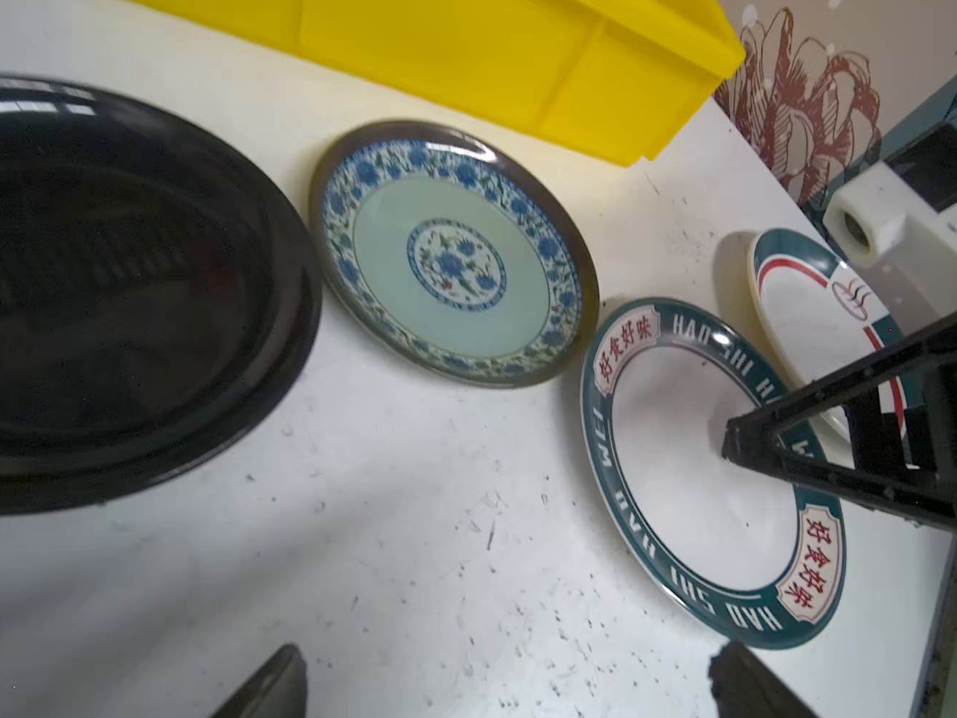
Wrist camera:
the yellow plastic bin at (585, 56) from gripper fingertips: 306 mm
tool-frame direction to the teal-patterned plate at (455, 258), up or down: up
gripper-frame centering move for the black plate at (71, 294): left: 144 mm, then up: 41 mm
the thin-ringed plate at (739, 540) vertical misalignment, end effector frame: down: 94 mm
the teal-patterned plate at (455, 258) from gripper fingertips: 196 mm
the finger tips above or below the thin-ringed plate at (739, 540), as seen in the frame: below
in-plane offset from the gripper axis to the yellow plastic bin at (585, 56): right: 50 mm, then up: 122 mm
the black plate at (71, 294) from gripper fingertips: 179 mm
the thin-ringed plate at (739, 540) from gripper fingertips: 204 mm
